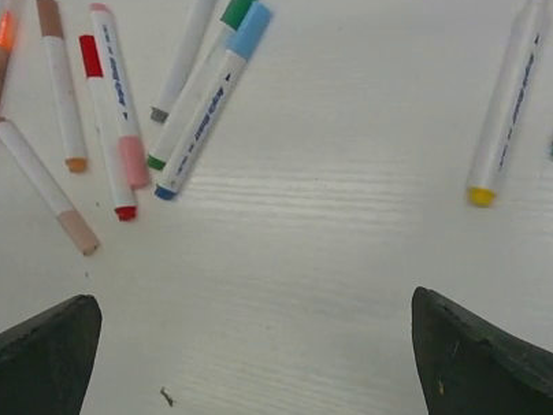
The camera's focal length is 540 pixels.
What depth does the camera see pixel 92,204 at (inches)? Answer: The camera is 13.4 inches from pixel 92,204.
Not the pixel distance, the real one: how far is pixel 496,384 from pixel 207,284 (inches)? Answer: Best guess: 8.9 inches.
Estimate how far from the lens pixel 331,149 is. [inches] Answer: I'd estimate 11.3 inches.
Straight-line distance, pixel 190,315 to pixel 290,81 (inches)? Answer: 5.6 inches
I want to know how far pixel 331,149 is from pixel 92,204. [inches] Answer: roughly 6.2 inches
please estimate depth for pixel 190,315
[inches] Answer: It's roughly 12.1 inches from the lens.
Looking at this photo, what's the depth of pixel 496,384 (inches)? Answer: Depth: 3.6 inches.
